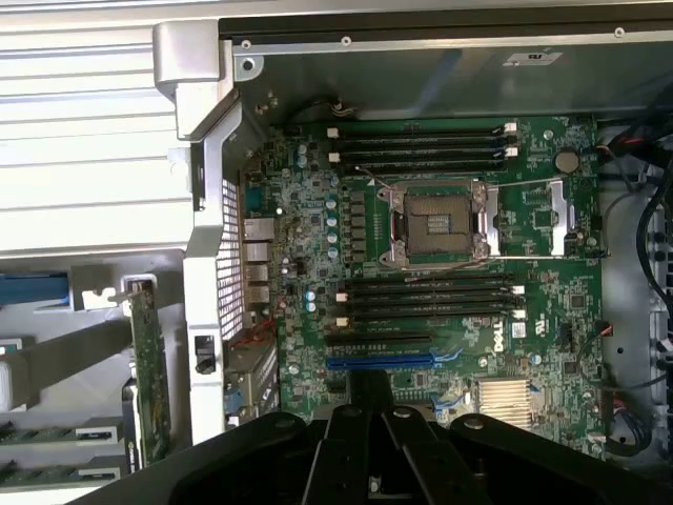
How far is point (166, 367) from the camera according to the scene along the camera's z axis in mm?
375

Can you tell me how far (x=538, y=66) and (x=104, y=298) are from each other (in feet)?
1.004

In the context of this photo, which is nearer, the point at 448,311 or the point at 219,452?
the point at 219,452

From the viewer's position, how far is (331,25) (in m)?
0.203

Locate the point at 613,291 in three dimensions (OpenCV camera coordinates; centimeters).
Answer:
(24.2, 3.0, 35.6)

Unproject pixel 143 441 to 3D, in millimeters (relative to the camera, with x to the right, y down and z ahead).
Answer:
(-141, 135, 301)

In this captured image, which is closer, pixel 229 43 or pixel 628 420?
pixel 229 43

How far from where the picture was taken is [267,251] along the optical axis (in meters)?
0.333

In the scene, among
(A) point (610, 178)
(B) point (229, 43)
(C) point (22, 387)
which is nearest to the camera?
(B) point (229, 43)

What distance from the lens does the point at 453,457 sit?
84 mm

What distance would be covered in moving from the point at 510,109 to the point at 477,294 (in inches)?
6.15

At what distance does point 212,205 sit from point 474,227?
22.6 centimetres

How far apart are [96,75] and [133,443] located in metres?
0.323

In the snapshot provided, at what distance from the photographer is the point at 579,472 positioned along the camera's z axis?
0.264ft

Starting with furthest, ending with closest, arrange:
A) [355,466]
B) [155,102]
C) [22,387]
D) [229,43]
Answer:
1. [155,102]
2. [22,387]
3. [229,43]
4. [355,466]

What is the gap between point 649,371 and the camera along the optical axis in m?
0.358

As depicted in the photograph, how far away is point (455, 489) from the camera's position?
7.3cm

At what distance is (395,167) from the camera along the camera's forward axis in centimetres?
35.4

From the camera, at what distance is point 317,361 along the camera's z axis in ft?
1.181

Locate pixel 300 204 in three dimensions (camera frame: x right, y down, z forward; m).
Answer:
(-0.031, -0.045, 0.356)

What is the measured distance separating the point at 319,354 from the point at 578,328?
8.92 inches

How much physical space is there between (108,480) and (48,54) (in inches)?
15.22

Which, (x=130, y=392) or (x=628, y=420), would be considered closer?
(x=130, y=392)
